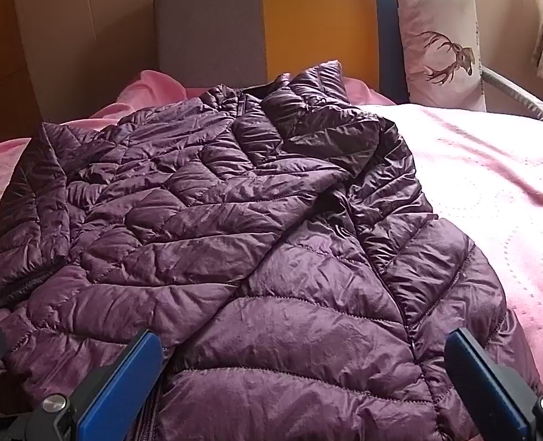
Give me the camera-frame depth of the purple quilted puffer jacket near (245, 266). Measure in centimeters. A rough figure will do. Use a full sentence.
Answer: The estimated depth of the purple quilted puffer jacket near (245, 266) from the camera is 24 cm.
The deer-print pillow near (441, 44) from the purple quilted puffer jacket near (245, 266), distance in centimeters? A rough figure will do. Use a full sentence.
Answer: Measured in 3D, the distance from the deer-print pillow near (441, 44) to the purple quilted puffer jacket near (245, 266) is 116 cm.
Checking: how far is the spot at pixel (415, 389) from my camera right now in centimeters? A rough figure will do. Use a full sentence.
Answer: The depth at the spot at pixel (415, 389) is 17 cm.
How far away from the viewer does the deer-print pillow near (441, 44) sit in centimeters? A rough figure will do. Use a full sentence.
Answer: In this image, the depth of the deer-print pillow near (441, 44) is roughly 98 cm.
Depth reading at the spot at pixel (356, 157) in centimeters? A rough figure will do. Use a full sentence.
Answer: The spot at pixel (356, 157) has a depth from the camera of 37 cm.
